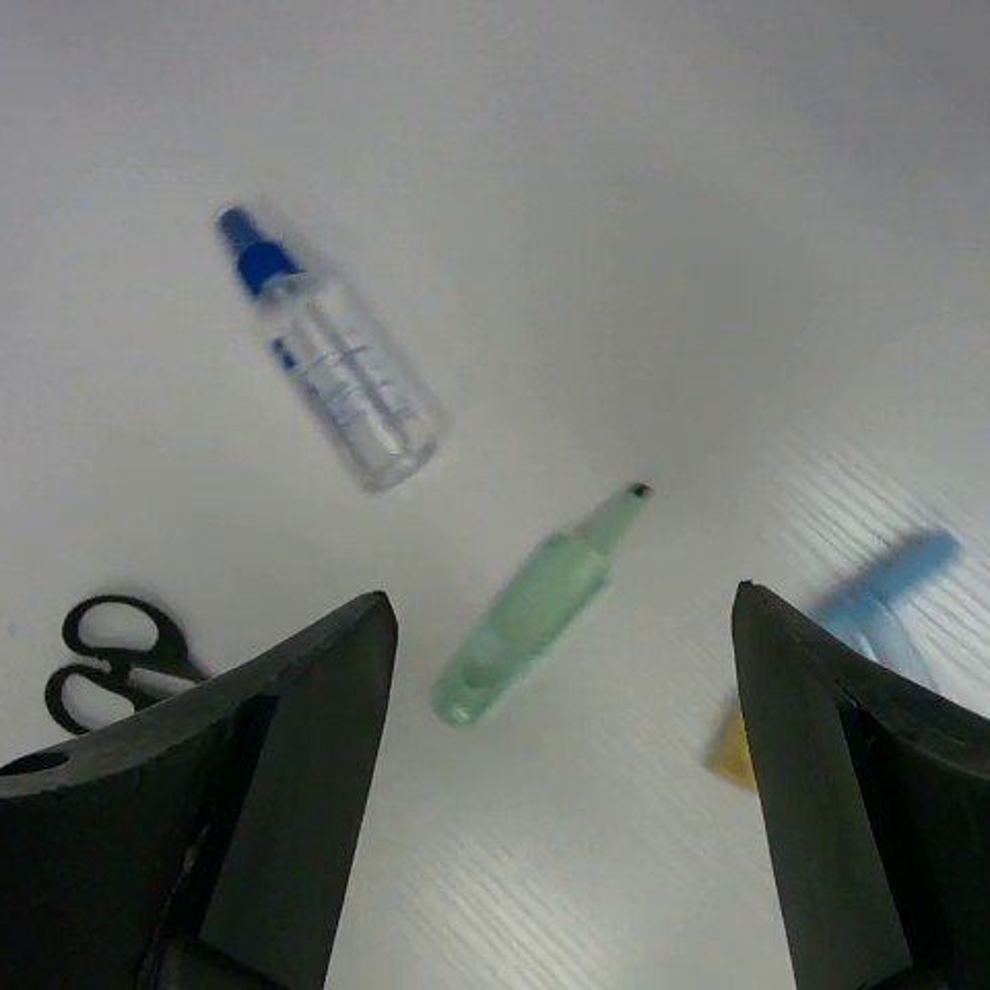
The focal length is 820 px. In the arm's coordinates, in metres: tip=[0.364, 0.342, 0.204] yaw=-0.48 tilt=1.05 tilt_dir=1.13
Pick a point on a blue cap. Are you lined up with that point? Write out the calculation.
Blue cap: pixel (260, 258)
Going straight down, the gripper lands at: (611, 626)
Gap right in the picture ≈ -0.132 m
Gap up in the picture ≈ 0.142 m
Picture right, in the arm's axes = (cos(yaw), sin(yaw)) = (cos(-0.48), sin(-0.48)) = (0.887, -0.462)
Picture up, in the arm's axes = (-sin(yaw), cos(yaw)) = (0.462, 0.887)
Move = gap right × picture right + gap up × picture up = -0.132 × (0.887, -0.462) + 0.142 × (0.462, 0.887) = (-0.051, 0.187) m
Goal = tip + move = (0.364, 0.342) + (-0.051, 0.187) = (0.313, 0.529) m
Length of the move = √((-0.051)² + 0.187²) = 0.194 m
Lined up (within 0.02 m)? 0.194 ≥ 0.02, so no
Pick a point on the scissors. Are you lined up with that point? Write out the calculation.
Scissors: pixel (168, 654)
Going straight down, the gripper lands at: (611, 626)
Gap right in the picture ≈ -0.177 m
Gap up in the picture ≈ -0.010 m
Picture right, in the arm's axes = (cos(yaw), sin(yaw)) = (cos(-0.48), sin(-0.48)) = (0.887, -0.462)
Picture up, in the arm's axes = (-sin(yaw), cos(yaw)) = (0.462, 0.887)
Move = gap right × picture right + gap up × picture up = -0.177 × (0.887, -0.462) + (-0.010) × (0.462, 0.887) = (-0.162, 0.073) m
Goal = tip + move = (0.364, 0.342) + (-0.162, 0.073) = (0.202, 0.415) m
Length of the move = √((-0.162)² + 0.073²) = 0.178 m
Lined up (within 0.02 m)? 0.178 ≥ 0.02, so no
